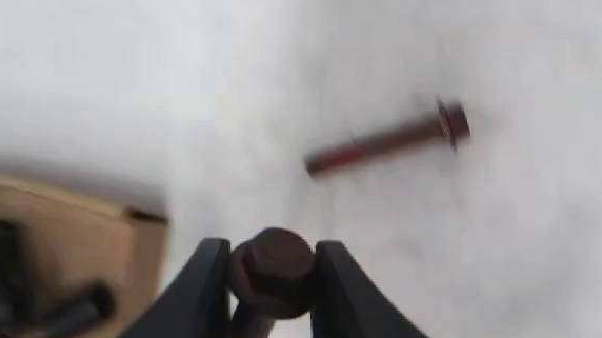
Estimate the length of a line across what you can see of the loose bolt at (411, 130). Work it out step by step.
Real size ≈ 6.8 cm
Endpoints: (321, 149), (466, 120)
Size in pixels = √((466 − 321)² + (149 − 120)²) = 148 px
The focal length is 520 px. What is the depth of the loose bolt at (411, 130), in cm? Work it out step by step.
Depth = focal length × real size / size in pixels = 520 × 6.8 / 148 = 23.9 cm
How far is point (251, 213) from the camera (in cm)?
26.5
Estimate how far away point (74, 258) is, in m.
0.290
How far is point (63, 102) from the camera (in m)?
0.305
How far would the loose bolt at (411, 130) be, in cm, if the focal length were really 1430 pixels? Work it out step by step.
Depth = focal length × real size / size in pixels = 1430 × 6.8 / 148 = 65.7 cm
